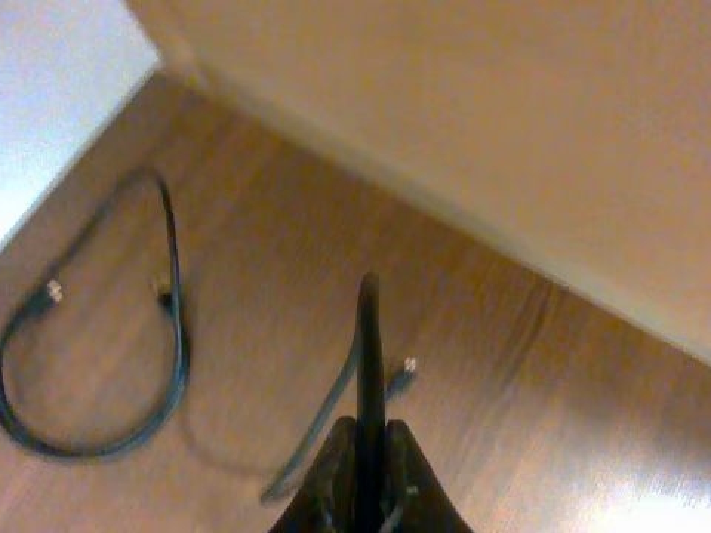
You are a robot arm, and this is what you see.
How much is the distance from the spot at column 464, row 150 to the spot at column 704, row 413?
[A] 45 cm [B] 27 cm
B
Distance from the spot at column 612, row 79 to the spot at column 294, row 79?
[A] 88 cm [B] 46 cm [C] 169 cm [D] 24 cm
D
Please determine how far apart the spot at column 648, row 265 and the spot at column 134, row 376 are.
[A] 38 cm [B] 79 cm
A
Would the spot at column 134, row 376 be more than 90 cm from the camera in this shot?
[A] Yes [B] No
B
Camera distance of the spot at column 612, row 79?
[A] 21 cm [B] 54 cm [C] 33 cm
A
